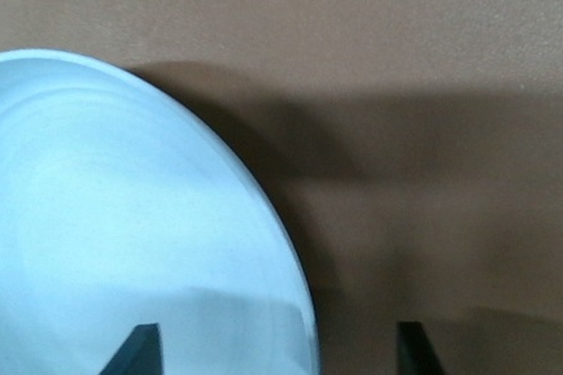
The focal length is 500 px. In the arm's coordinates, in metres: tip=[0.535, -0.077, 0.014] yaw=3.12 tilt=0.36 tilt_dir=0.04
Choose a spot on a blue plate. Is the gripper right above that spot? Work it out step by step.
Blue plate: pixel (75, 234)
Where the gripper would land: (298, 317)
Error right in the image: about -0.104 m
Error up in the image: about 0.021 m
Image right, in the arm's axes = (cos(yaw), sin(yaw)) = (cos(3.12), sin(3.12)) = (-1.000, 0.022)
Image up, in the arm's axes = (-sin(yaw), cos(yaw)) = (-0.022, -1.000)
Move = error right * image right + error up * image up = -0.104 * (-1.000, 0.022) + 0.021 * (-0.022, -1.000) = (0.104, -0.023) m
Goal = tip + move = (0.535, -0.077) + (0.104, -0.023) = (0.639, -0.100) m
Distance to move = sqrt(0.104^2 + (-0.023)^2) = 0.107 m
Lined up (within 0.02 m)? 0.107 >= 0.02, so no
